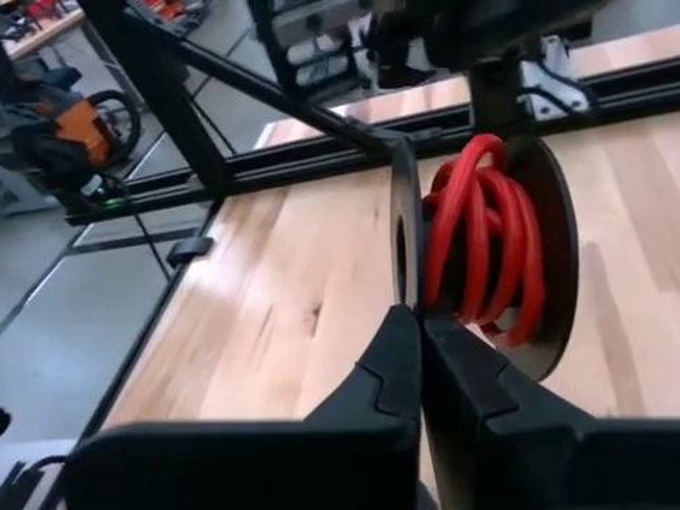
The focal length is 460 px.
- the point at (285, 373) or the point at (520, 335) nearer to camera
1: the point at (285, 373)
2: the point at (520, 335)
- 2: the point at (520, 335)
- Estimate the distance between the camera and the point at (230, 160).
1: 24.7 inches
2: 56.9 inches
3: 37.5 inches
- 1: 24.7 inches
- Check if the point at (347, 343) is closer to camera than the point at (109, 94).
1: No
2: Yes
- 2: Yes
